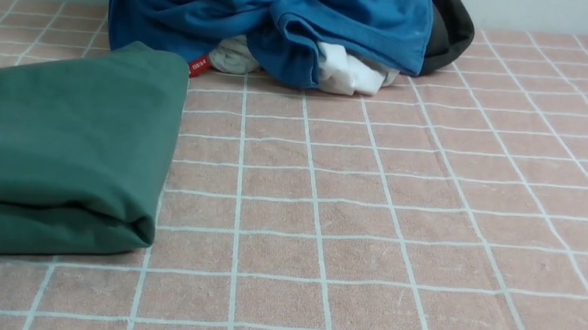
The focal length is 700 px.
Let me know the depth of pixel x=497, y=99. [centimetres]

Close to 60.0 cm.

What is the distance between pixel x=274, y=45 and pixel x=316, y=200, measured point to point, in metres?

Approximately 0.164 m.

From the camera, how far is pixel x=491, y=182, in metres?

Its depth is about 0.485 m.

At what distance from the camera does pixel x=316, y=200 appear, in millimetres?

About 447 mm from the camera.

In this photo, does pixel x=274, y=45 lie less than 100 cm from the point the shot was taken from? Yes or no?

yes

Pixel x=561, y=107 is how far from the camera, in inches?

Estimated at 23.6 in.

